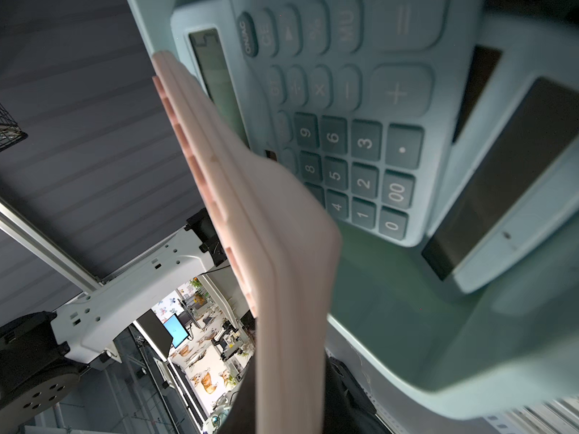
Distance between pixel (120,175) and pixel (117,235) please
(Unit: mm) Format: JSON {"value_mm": 159}
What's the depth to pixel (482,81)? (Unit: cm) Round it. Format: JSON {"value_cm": 9}
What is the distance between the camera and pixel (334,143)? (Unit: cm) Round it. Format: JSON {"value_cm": 13}
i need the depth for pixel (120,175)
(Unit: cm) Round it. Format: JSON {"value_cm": 56}
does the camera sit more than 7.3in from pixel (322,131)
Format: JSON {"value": false}
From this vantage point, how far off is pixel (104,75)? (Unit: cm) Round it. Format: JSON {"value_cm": 45}
